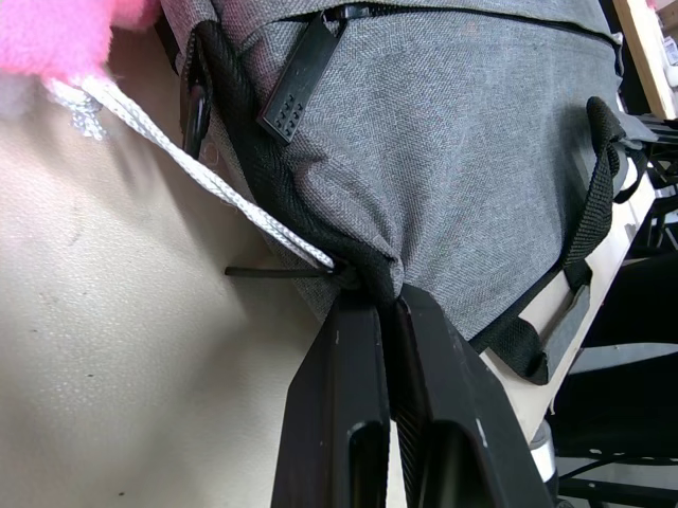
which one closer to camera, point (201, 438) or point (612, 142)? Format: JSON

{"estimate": "point (201, 438)"}

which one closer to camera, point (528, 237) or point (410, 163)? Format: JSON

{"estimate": "point (410, 163)"}

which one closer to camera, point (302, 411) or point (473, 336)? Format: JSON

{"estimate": "point (302, 411)"}

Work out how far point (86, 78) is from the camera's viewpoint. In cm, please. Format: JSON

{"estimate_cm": 7}

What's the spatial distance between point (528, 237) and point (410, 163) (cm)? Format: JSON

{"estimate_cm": 6}

